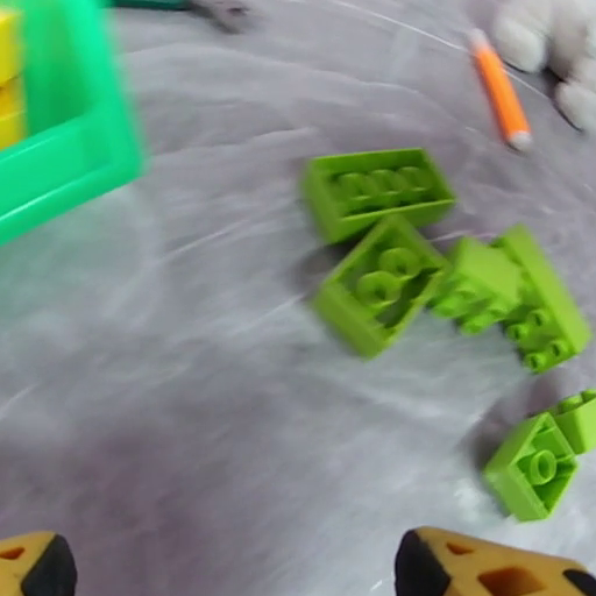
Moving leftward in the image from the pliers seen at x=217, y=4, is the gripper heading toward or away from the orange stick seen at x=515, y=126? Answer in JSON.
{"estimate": "away from"}

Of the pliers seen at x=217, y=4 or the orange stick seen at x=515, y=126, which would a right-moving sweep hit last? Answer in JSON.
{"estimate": "the orange stick"}

